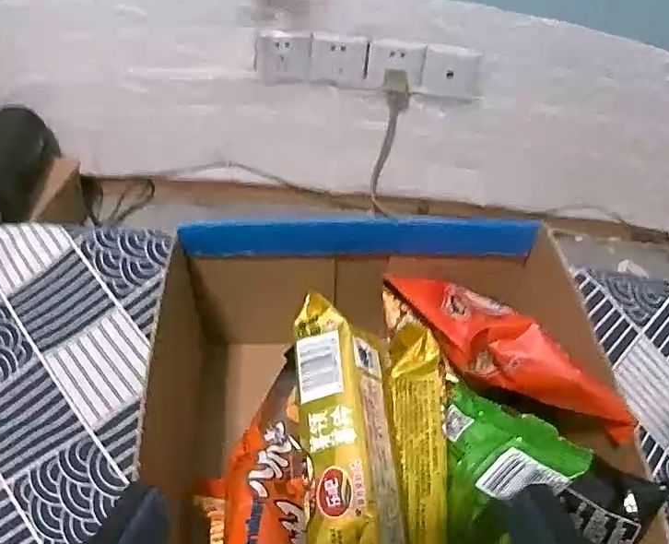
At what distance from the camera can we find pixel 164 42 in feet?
2.674

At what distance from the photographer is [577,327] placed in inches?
11.50

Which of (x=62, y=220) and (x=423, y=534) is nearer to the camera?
(x=423, y=534)

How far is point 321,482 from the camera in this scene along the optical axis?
210 millimetres

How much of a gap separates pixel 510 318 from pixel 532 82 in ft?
2.318

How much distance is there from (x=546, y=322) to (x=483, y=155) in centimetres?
67.1

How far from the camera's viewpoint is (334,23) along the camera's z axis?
787 mm

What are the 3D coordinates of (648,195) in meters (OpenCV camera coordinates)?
(0.601, -0.161, 0.967)

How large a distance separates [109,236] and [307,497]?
31.5 cm

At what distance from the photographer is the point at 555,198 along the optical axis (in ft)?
3.277

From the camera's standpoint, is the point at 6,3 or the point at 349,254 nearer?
the point at 349,254

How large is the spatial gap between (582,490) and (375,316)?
194 millimetres

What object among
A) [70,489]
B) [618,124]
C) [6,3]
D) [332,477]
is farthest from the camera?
[618,124]

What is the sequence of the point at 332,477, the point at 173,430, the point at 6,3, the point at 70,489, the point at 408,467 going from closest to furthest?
the point at 332,477 → the point at 408,467 → the point at 173,430 → the point at 70,489 → the point at 6,3

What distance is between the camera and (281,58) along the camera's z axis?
833mm

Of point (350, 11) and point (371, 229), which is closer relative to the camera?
point (371, 229)

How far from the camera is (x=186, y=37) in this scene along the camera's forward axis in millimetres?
808

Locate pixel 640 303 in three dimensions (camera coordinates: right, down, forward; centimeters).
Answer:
(25.7, 2.1, 42.6)

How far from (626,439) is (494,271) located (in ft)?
0.488

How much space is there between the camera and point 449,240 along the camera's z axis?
33.8cm

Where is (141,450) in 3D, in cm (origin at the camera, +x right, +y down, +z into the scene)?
(-8.4, 7.5, 22.5)

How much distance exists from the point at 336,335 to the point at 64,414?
0.225 meters

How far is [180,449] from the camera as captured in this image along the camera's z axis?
0.288m
